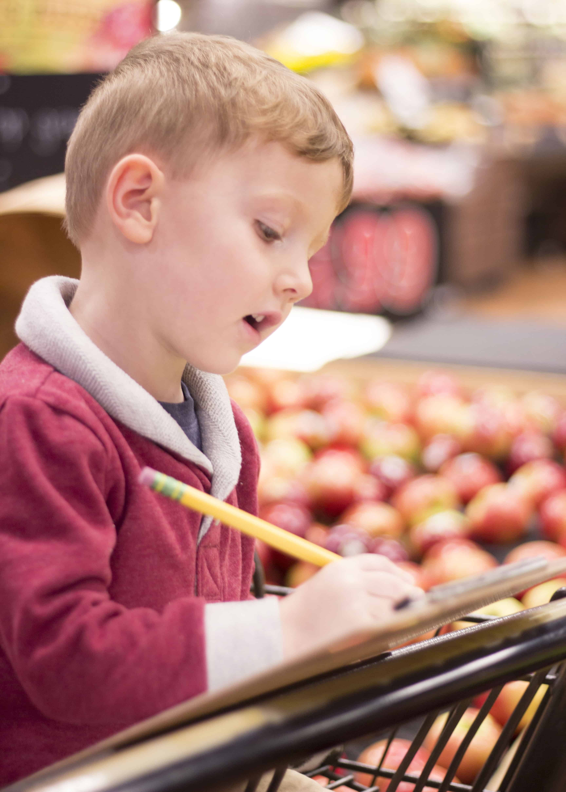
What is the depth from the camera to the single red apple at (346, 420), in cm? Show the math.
Edges: (343, 399), (343, 446)
Physical span parallel to the image plane ≈ 5.9 cm
Span in pixels = 446 − 399 = 47 px
Focal length ≈ 1710 px
Distance from the camera = focal length × physical span / span in pixels = 1710 × 5.9 / 47 = 214.7 cm
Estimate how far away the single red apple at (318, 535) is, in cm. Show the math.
Edges: (307, 529), (327, 537)
Physical span parallel to the image plane ≈ 2.3 cm
Span in pixels = √((327 − 307)² + (537 − 529)²) = 22 px
Distance from the camera = focal length × physical span / span in pixels = 1710 × 2.3 / 22 = 178.8 cm
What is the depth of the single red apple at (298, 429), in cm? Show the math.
Edges: (266, 422), (330, 434)
Physical span parallel to the image plane ≈ 8.2 cm
Span in pixels = √((330 − 266)² + (434 − 422)²) = 65 px
Distance from the camera = focal length × physical span / span in pixels = 1710 × 8.2 / 65 = 215.7 cm
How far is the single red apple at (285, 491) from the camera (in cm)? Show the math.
Edges: (257, 492), (305, 491)
Physical span parallel to the image plane ≈ 5.5 cm
Span in pixels = √((305 − 257)² + (492 − 491)²) = 48 px
Distance from the camera = focal length × physical span / span in pixels = 1710 × 5.5 / 48 = 195.9 cm
